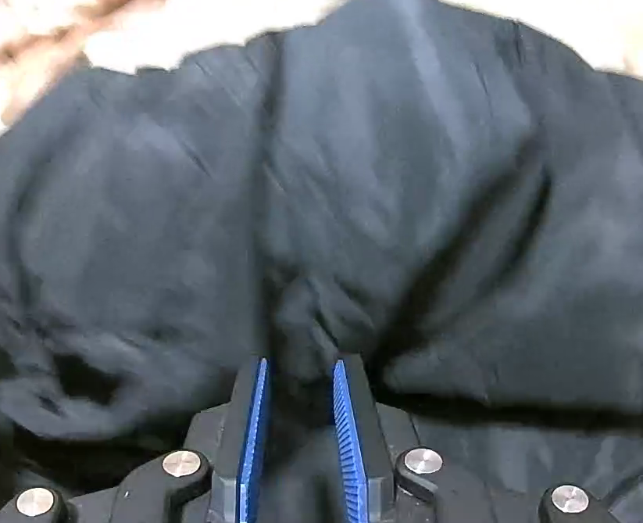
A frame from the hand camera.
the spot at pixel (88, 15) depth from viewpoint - 54.1 cm.
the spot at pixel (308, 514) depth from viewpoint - 13.5 cm.
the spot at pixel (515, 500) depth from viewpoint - 6.9 cm.
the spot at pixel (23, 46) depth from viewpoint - 53.0 cm.
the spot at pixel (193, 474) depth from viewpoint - 7.2 cm.
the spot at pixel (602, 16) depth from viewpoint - 27.5 cm.
